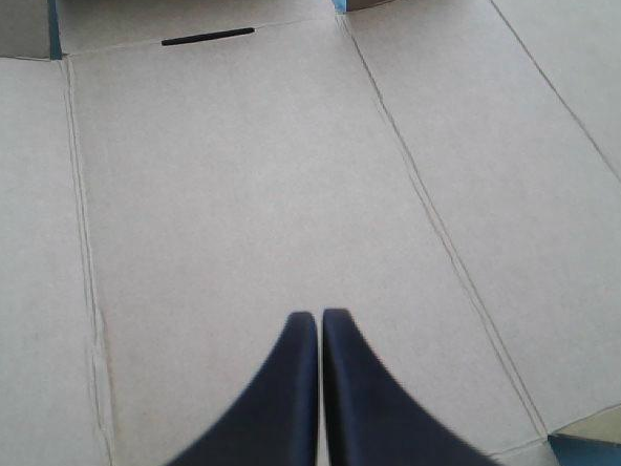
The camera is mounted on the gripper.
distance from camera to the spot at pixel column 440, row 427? 7.2 centimetres.
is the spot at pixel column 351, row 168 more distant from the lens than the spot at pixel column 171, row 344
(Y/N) Y.
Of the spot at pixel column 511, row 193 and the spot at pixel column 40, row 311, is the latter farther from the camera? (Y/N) N.
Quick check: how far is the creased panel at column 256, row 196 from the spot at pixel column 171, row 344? 10.3 centimetres.
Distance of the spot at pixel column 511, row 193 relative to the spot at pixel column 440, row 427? 29.3 centimetres.
